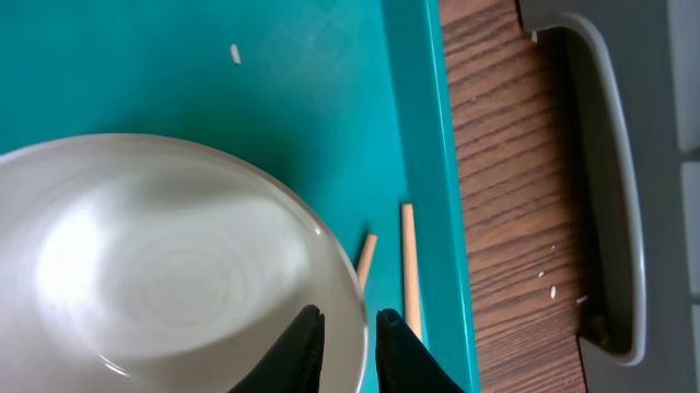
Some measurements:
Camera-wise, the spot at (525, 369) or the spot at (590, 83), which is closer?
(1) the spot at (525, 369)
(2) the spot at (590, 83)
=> 2
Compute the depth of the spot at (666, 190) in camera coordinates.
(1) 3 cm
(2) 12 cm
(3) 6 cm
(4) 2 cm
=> 2
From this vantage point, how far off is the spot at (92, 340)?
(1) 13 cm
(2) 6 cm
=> 1
